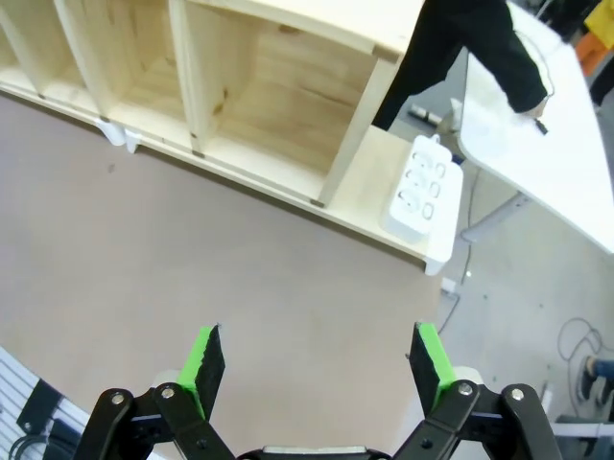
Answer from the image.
Q1. From this vantage point, how far off is the spot at pixel (147, 350)? Report lengths in cm.
A1. approximately 43 centimeters

Q2. When you look at this photo, can you tell me which of the two, the spot at pixel (85, 218) or the white side table at (536, 172), is positioned farther away from the camera that took it?
A2. the white side table at (536, 172)

Q3. Please report the distance between the lens and the white power strip at (423, 189). Report lengths in cm.
A3. approximately 50 centimeters

Q4. 20 centimeters — is the spot at pixel (254, 215) closer than that to the camera?
A4. nope

Q5. i need the depth for the spot at pixel (36, 209)
Report lengths in cm.
A5. approximately 47 centimeters

Q6. How far away does the spot at pixel (287, 262) sit from the point where this was shot? Report lengths in cm.
A6. approximately 52 centimeters

Q7. Is the spot at pixel (498, 175) more distant from the camera than 100 centimeters?
A7. nope

Q8. Under 100 centimeters from the camera, the spot at pixel (301, 191)?
A8. yep

